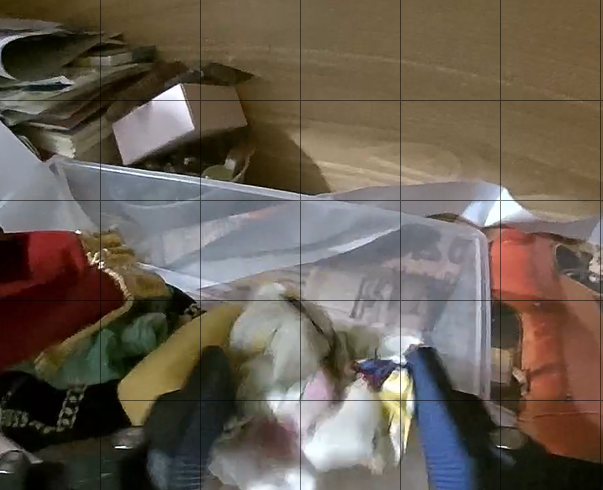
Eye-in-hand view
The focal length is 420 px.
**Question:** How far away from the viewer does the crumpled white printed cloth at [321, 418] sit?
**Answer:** 0.10 m

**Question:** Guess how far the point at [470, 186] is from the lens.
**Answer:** 0.28 m

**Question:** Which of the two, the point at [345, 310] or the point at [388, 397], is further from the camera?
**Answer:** the point at [345, 310]

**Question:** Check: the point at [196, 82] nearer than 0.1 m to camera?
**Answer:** no

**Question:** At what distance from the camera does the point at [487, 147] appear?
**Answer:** 0.26 m

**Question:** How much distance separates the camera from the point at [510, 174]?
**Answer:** 0.26 m

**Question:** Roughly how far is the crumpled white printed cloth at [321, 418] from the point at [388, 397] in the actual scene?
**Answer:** 0.02 m

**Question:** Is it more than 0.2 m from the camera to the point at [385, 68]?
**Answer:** yes

